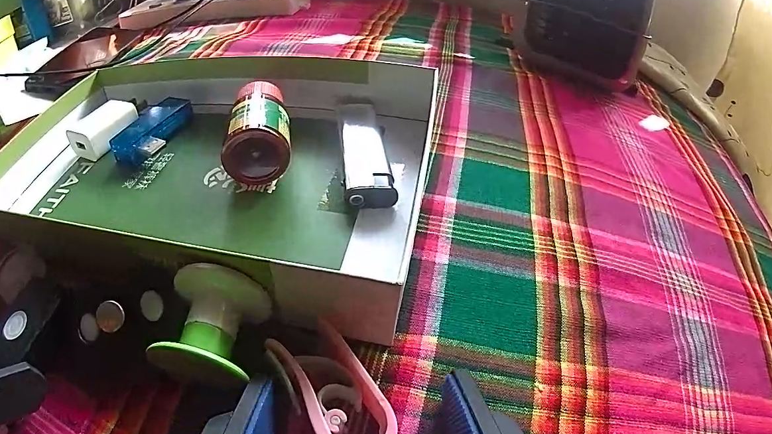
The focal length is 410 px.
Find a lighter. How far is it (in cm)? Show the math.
Pixel: (367, 157)
Edge pixels: (342, 157), (385, 154)
Apparent size = √((385 − 342)² + (157 − 154)²) = 43 px
Physical size ≈ 2.0 cm
Distance = focal length × physical size / apparent size = 410 × 2.0 / 43 = 19.1 cm
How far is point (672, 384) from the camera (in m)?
0.123
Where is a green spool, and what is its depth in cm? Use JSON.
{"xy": [207, 322], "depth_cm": 11.4}
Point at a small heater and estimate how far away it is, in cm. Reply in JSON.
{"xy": [589, 8], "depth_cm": 23.4}
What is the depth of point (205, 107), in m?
0.231
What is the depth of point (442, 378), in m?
0.129
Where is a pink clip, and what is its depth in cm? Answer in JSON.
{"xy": [353, 416], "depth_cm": 11.5}
